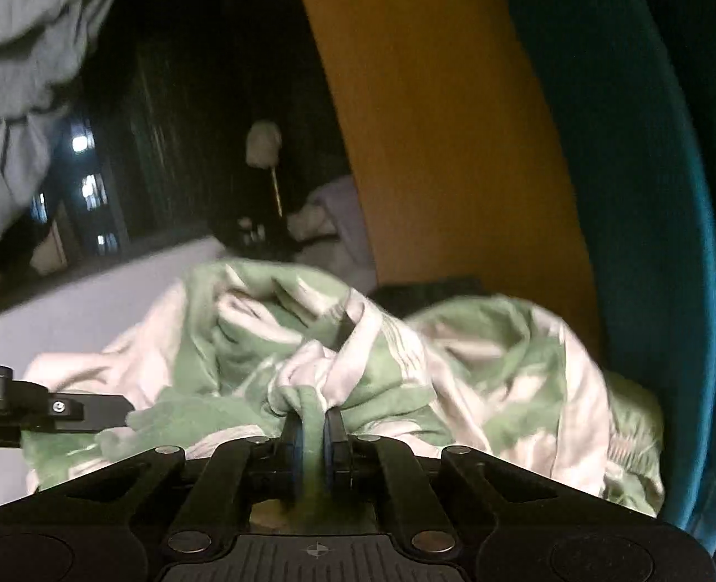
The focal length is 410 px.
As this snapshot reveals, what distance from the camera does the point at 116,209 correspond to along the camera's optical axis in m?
1.395

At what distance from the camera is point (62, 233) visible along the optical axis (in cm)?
125.1

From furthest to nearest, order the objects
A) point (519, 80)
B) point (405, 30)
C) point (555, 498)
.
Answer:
point (405, 30), point (519, 80), point (555, 498)

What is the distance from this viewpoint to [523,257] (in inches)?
12.33

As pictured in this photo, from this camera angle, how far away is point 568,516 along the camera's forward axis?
56mm

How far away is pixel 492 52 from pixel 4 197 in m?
1.170

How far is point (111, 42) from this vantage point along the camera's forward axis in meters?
1.288

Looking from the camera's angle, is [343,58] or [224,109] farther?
[224,109]

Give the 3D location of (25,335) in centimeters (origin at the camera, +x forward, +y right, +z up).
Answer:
(109.0, -114.1, -13.3)

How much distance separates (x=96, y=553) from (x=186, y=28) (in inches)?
81.79

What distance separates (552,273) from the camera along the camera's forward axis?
0.970ft

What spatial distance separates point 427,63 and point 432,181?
10.8cm

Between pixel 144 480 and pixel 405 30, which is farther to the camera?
pixel 405 30

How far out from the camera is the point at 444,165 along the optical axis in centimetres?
34.8

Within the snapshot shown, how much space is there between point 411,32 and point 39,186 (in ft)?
3.573

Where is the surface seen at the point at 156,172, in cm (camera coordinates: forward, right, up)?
(150.1, -80.7, 50.1)

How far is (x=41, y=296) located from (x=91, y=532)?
1546mm

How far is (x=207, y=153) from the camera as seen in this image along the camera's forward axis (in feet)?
5.345

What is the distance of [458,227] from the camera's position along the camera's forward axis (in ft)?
1.180

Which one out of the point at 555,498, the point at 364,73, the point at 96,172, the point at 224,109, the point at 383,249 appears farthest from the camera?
the point at 224,109

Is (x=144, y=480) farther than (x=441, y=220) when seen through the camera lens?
No

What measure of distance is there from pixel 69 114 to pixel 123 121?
0.490m

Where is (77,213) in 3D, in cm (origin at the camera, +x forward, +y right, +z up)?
(128.7, -104.4, 31.8)
